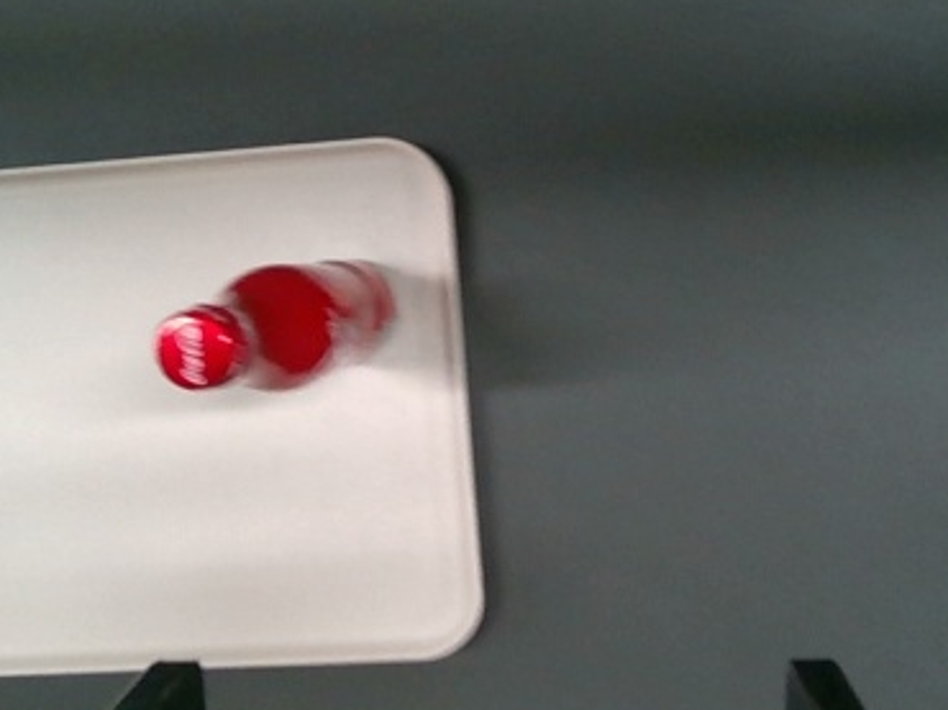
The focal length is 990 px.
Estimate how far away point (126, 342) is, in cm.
51.0
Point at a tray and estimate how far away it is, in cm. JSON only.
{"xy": [8, 503], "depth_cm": 52.1}
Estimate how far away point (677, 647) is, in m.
0.51
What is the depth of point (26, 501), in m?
0.52
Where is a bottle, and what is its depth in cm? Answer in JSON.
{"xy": [288, 324], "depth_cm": 36.3}
